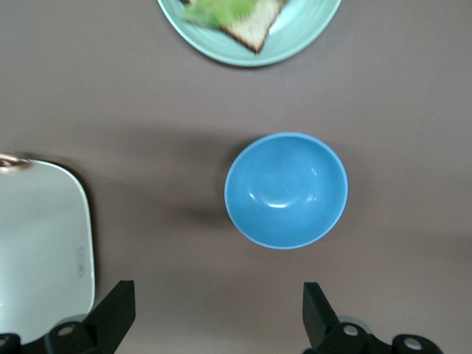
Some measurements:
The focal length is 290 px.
Looking across the image horizontally, which side of the gripper fingers is the green plate seen at (304, 18) on?
Answer: right
moving the blue bowl seen at (285, 187) right: does that increase its distance from the gripper?
Answer: Yes
